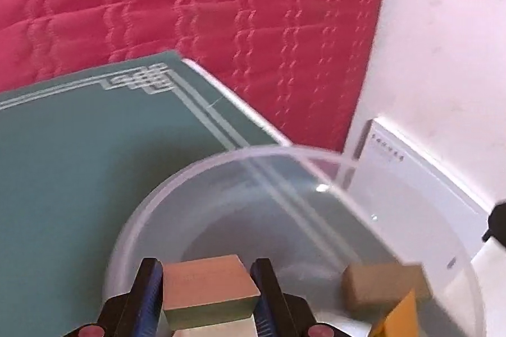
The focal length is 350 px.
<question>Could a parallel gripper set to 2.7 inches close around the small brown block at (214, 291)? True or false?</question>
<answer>true</answer>
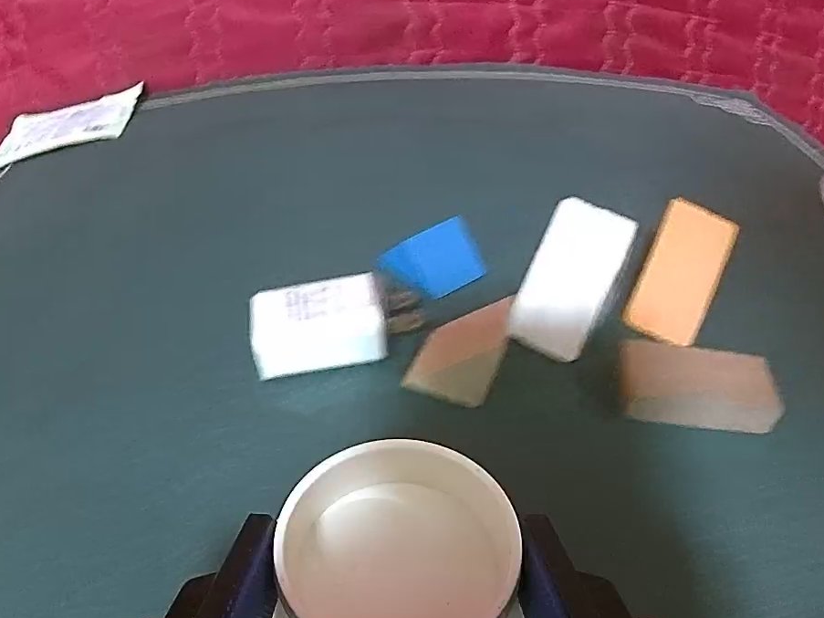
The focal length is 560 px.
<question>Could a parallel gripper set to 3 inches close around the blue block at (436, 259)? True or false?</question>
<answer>true</answer>
